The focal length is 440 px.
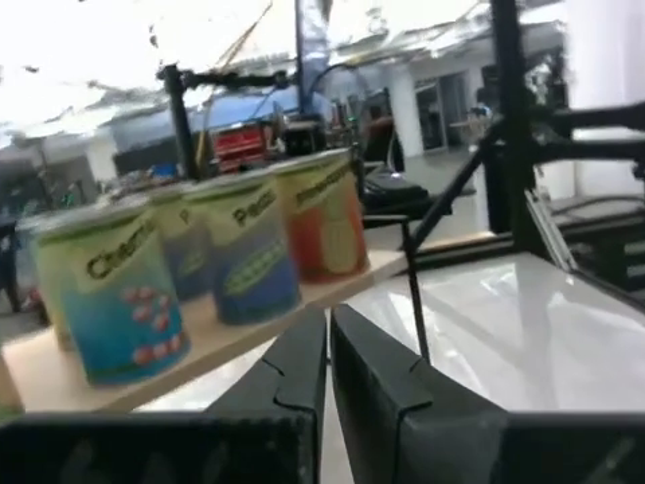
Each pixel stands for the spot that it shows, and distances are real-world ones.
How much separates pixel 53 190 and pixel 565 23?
433.9 centimetres

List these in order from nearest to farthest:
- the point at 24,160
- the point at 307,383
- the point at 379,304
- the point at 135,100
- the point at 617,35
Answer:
the point at 307,383 → the point at 379,304 → the point at 617,35 → the point at 24,160 → the point at 135,100

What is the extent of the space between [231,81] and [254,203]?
106.9 cm

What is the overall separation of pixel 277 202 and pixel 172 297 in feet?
0.31

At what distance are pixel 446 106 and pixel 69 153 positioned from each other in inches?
140.48

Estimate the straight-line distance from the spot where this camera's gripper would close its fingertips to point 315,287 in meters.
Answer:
0.23

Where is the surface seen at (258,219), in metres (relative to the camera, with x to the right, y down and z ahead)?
(-0.043, -0.014, 0.284)

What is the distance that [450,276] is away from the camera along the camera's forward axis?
0.73 metres

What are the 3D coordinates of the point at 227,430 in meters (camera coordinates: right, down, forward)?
(-0.008, 0.015, 0.034)

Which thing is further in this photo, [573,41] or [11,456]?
[573,41]

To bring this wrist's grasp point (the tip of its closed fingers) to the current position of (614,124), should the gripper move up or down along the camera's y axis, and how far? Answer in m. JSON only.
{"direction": "up", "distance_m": 0.212}

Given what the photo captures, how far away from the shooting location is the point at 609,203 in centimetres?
89.7

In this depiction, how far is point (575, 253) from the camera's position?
0.77 metres

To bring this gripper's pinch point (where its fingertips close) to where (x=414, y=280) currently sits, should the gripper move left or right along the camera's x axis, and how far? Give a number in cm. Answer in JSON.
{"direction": "right", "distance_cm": 7.9}

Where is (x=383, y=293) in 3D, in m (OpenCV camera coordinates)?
(0.096, 0.083, 0.710)

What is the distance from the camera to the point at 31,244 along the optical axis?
0.738 ft

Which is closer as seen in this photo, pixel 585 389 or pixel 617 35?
pixel 585 389

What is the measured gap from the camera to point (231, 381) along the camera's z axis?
0.51 metres

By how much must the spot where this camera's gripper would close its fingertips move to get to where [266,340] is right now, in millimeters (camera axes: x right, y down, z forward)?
(-39, 46, 178)

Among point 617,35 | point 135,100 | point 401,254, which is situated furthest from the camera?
point 135,100

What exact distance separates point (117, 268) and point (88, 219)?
0.098 ft

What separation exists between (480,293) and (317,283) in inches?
14.76

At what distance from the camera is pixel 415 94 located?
13.114 ft

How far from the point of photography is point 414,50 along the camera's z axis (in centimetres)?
391.4

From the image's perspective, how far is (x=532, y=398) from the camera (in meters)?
0.40

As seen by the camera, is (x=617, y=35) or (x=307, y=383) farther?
(x=617, y=35)

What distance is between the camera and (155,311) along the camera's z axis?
0.796ft
